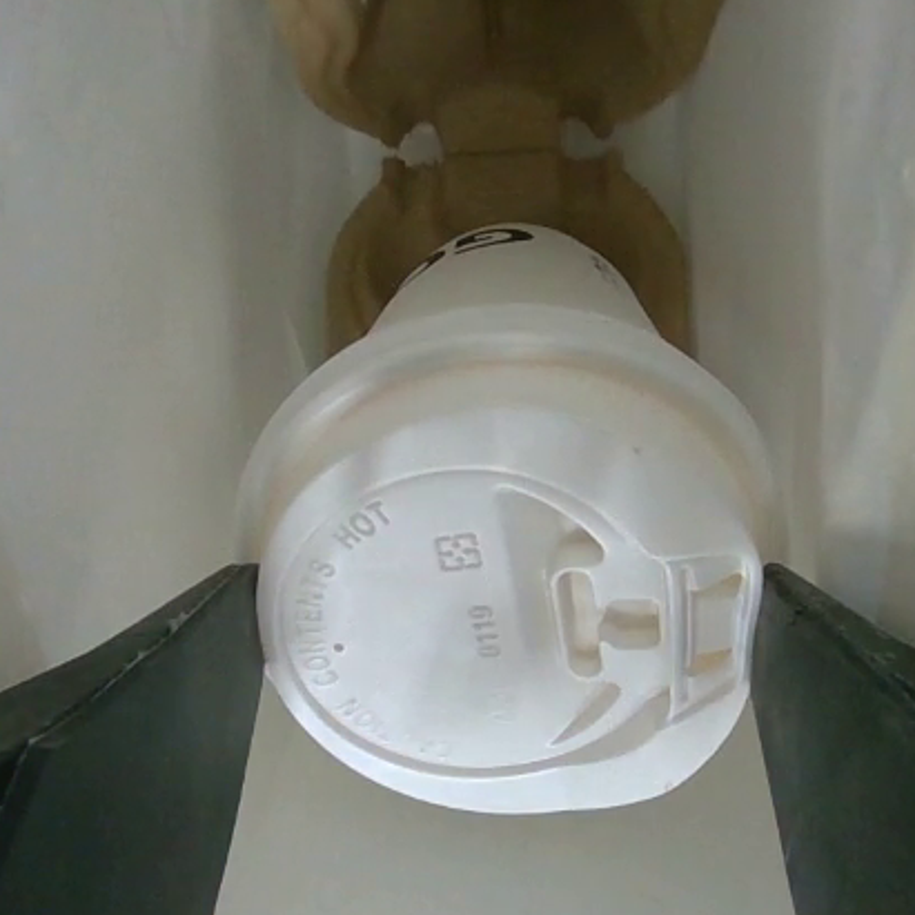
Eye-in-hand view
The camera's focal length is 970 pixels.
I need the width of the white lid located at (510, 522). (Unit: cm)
7.1
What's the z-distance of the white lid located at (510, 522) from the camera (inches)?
5.3
